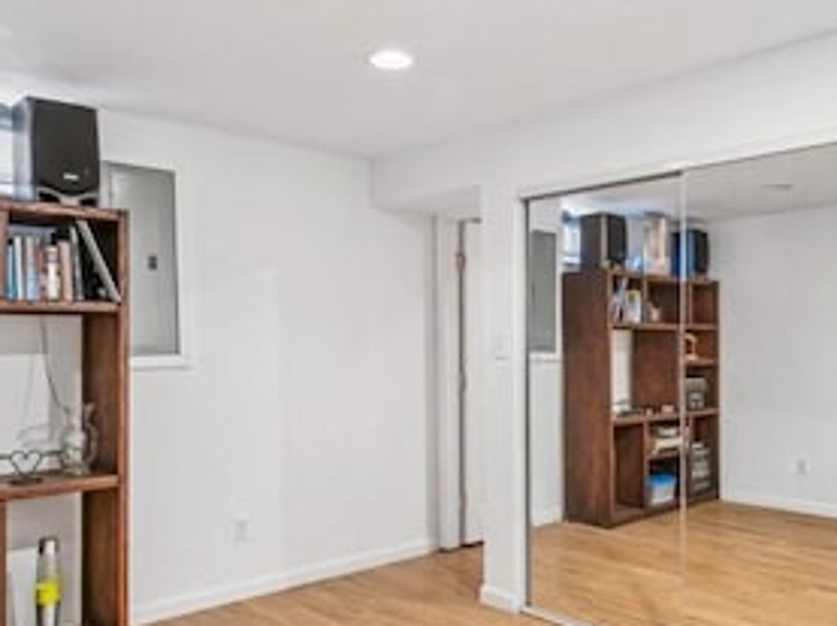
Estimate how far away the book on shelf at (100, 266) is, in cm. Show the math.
Edges: (78, 219), (116, 303)
True span ≈ 38.1 cm
Apparent span = sqrt((116 - 78)^2 + (303 - 219)^2) = 92 px
Focal length ≈ 820 px
Distance = focal length * true span / apparent span = 820 * 38.1 / 92 = 339.6 cm
